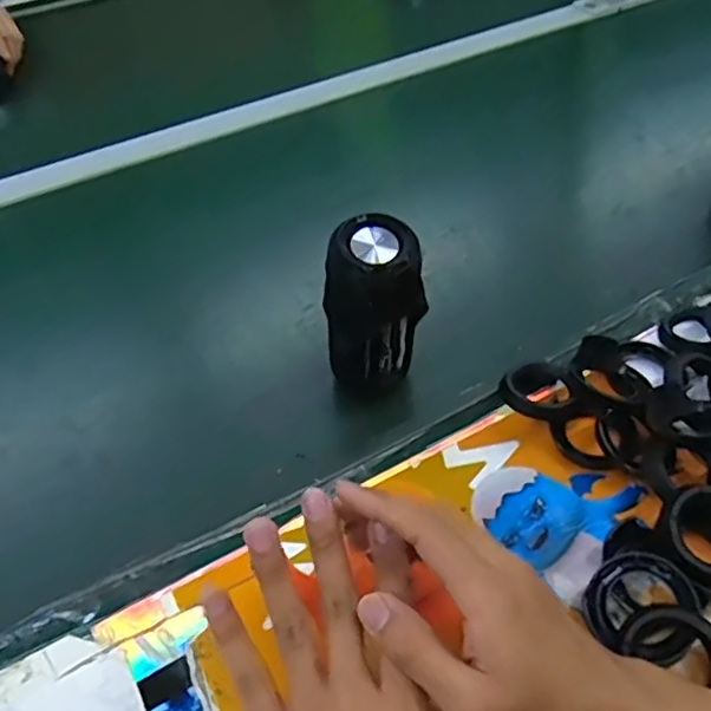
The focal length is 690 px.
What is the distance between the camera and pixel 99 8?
1.286 m

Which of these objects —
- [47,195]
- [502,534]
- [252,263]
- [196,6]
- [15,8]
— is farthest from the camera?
[196,6]

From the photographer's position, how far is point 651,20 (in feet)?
3.312

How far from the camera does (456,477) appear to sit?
0.501 metres

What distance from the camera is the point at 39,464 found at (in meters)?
0.538

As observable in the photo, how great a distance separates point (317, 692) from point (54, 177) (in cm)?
85.5

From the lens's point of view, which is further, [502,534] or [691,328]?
[691,328]

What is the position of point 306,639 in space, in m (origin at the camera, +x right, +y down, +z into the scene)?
(-0.025, 0.143, 0.349)

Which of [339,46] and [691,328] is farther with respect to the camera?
[339,46]

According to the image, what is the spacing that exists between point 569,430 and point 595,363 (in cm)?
5.6

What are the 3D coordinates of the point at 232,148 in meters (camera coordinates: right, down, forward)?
(-0.180, -0.303, 1.009)

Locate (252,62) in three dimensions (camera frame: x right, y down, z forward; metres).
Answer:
(-0.224, -0.637, 1.499)

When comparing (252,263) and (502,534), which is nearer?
(502,534)

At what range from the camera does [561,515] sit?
0.473 m

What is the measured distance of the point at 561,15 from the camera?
108.3cm

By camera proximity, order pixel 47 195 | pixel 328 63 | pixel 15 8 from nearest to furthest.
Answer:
pixel 47 195, pixel 15 8, pixel 328 63

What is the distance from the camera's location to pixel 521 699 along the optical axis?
32.0 cm

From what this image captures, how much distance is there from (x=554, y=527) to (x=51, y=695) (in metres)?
0.331

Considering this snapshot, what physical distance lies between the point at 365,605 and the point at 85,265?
0.826 meters

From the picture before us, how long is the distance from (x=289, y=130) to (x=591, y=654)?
847 mm

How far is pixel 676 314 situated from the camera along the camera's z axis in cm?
58.8

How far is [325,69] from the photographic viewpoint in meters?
1.684

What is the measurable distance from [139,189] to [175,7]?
1.846ft
